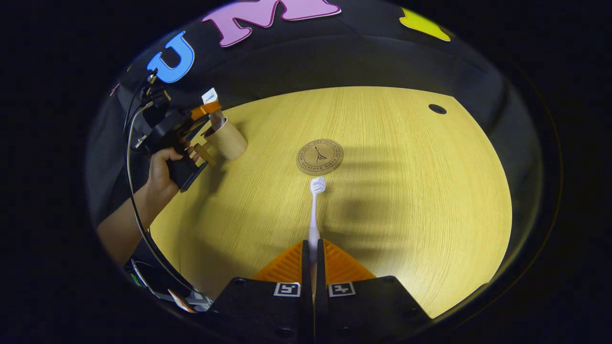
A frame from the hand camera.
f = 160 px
1. From the camera, how far is the round brown coaster @ <319, 156>? Reply in plain English.
30.5cm from the camera.
2. From the camera, how far is the wooden table @ <406, 191>? Reply in plain English.
21.3cm from the camera.
3. From the camera, how far is the tan cup @ <229, 140>? Reply in plain English.
32.5cm from the camera.
